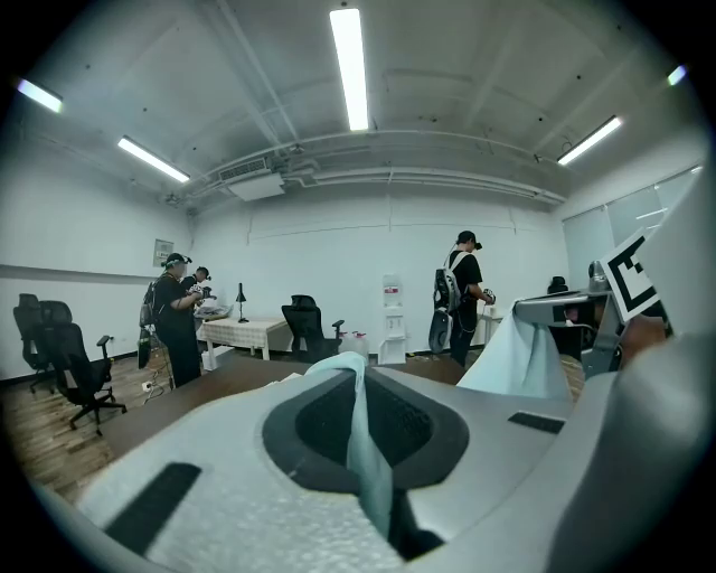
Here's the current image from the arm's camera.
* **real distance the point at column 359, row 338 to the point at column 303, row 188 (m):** 2.74
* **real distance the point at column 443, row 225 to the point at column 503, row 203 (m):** 1.52
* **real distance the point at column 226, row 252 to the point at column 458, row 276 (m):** 3.84
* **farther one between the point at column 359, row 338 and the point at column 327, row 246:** point at column 327, row 246
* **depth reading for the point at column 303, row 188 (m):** 2.77
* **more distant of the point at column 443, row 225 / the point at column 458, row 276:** point at column 443, row 225
